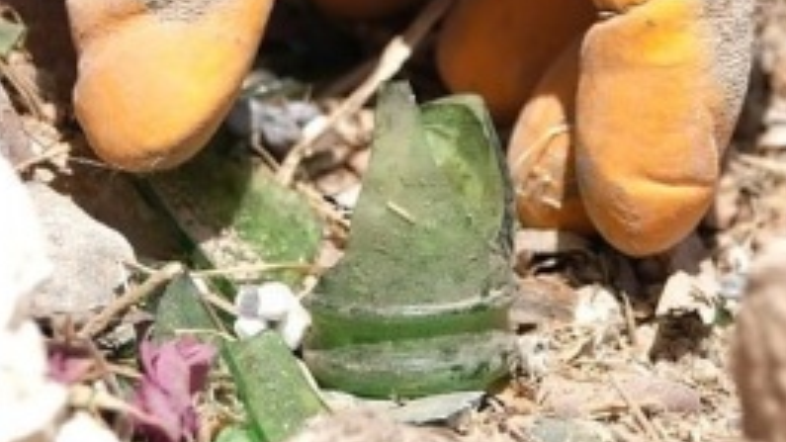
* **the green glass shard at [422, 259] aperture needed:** 2.4 centimeters
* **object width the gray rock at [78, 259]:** 1.7 centimeters
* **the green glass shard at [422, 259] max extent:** 4.4 centimeters
